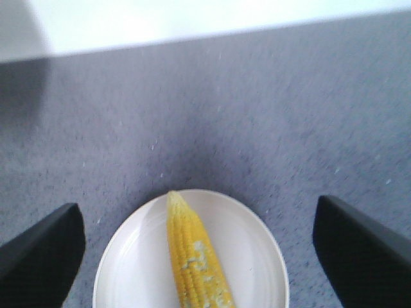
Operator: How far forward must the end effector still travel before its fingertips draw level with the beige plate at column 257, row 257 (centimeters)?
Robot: 17.5 centimeters.
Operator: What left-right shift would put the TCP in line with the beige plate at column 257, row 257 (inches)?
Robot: Right 2.7 inches.
